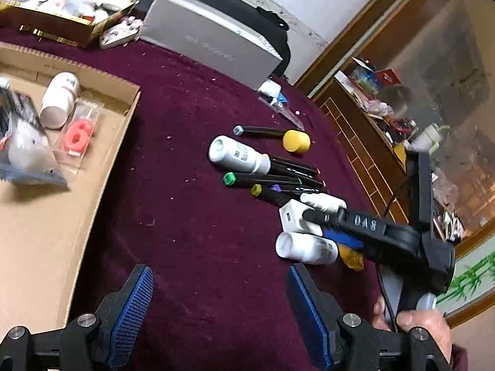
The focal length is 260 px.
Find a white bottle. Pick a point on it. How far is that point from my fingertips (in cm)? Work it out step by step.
Where the fingertips would meet: at (216, 271), depth ≈ 13.1 cm
White bottle: at (228, 152), depth ≈ 28.3 cm
Ahead = object depth - fingertip depth = 28.3 - 13.1 = 15.2 cm
Right of the fingertips ≈ 1.3 cm
Down from the fingertips ≈ -9.3 cm
Total distance = √(ahead² + right² + down²) = √(15.2² + 1.3² + (-9.3)²) = 17.9 cm
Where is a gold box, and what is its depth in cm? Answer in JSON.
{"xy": [50, 26], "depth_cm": 25.0}
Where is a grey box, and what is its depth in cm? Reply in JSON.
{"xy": [182, 25], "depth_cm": 38.9}
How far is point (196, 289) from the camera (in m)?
0.200
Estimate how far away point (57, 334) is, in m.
0.067
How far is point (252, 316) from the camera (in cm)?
21.2
